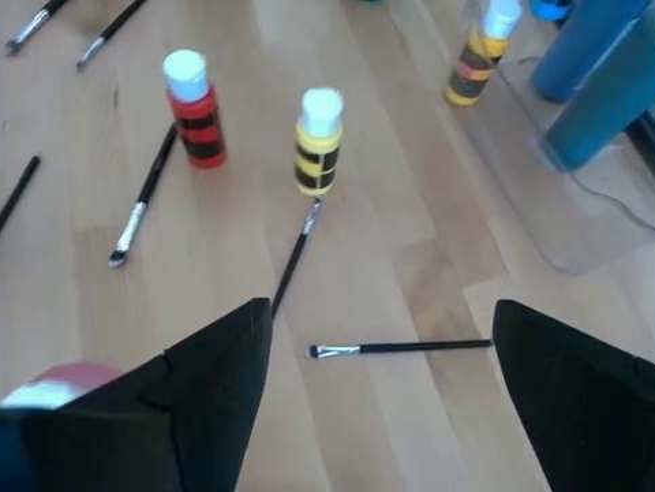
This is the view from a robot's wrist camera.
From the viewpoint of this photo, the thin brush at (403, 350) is 328 mm away.
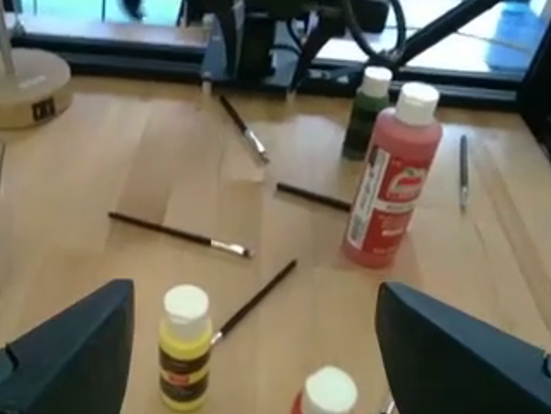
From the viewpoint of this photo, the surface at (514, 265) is 539 mm away.
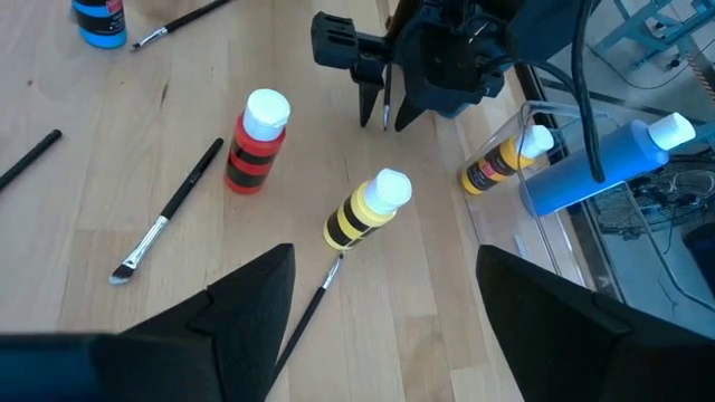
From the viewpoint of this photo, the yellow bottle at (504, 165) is 362 mm away.
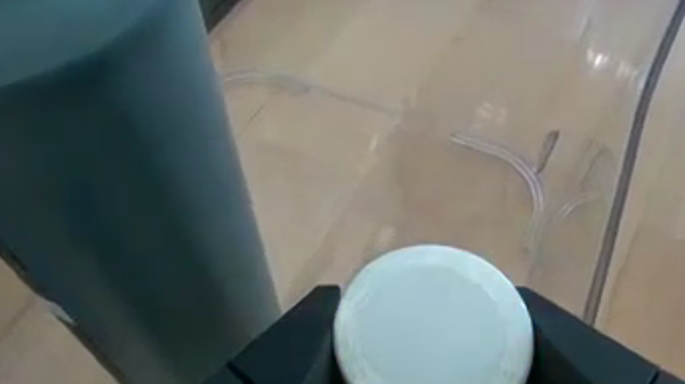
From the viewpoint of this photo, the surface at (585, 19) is 287 mm away.
